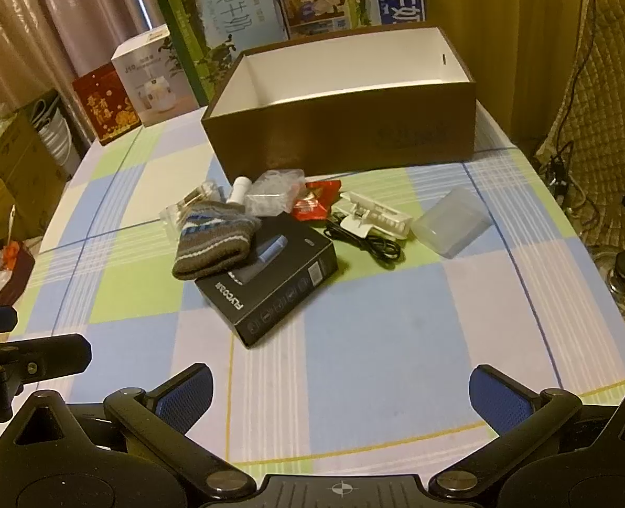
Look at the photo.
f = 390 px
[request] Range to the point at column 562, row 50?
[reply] 79.2 cm.
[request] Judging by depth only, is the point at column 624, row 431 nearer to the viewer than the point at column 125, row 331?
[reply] Yep.
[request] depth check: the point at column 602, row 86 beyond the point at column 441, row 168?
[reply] Yep.
